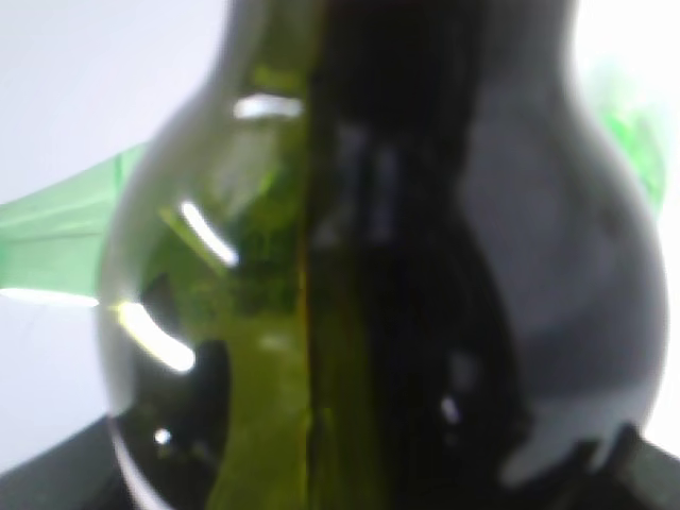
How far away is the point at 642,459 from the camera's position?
7.4 cm

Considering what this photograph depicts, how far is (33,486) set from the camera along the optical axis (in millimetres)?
64

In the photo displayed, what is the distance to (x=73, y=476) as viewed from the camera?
67 mm

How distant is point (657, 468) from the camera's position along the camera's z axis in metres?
0.071

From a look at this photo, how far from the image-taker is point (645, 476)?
2.69 inches

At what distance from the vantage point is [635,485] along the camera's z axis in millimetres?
66

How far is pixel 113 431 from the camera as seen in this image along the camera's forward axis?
0.081 metres

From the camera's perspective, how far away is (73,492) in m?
0.063

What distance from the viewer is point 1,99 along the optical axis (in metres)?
0.339
